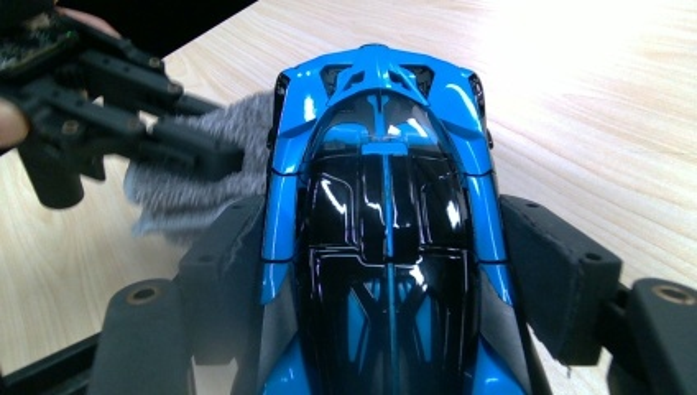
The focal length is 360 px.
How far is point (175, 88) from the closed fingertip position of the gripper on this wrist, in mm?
136

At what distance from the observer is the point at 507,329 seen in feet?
0.246

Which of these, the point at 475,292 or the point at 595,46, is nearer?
the point at 475,292

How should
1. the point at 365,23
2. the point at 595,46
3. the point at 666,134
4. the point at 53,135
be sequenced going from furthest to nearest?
the point at 365,23 → the point at 595,46 → the point at 666,134 → the point at 53,135

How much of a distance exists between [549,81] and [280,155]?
25.7 centimetres

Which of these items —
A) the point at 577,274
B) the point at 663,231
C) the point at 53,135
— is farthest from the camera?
the point at 663,231

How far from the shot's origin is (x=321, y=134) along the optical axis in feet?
0.291

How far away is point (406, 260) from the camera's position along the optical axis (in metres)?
0.078

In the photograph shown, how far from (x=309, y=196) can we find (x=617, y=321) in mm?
63

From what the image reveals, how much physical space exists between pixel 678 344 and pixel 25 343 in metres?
0.328

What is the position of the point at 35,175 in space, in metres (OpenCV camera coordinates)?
(-0.171, -0.012, 0.194)

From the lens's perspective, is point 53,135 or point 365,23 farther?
point 365,23

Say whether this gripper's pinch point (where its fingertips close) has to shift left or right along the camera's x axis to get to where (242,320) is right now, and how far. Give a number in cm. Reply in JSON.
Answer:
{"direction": "left", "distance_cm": 3.0}

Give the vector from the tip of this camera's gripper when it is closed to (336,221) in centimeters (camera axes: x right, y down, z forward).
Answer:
(-1.1, -0.1, -3.3)

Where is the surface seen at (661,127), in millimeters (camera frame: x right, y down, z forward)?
(194, -43, 219)

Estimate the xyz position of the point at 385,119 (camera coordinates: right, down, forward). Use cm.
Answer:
(1.0, -2.0, 9.1)

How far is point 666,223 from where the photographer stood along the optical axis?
0.605 feet

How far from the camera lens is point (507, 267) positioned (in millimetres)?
82

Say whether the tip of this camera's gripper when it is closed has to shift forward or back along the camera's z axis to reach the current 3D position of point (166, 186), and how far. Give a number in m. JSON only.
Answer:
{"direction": "forward", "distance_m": 0.053}

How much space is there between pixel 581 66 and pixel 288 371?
302mm

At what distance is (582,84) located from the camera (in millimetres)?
256

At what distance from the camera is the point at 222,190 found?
168 millimetres

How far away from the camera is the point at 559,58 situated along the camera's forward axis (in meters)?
0.278

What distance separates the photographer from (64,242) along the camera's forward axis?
286 mm

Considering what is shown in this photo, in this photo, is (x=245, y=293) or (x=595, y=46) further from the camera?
(x=595, y=46)

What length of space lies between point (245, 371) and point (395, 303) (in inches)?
1.29

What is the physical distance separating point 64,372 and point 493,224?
89 millimetres
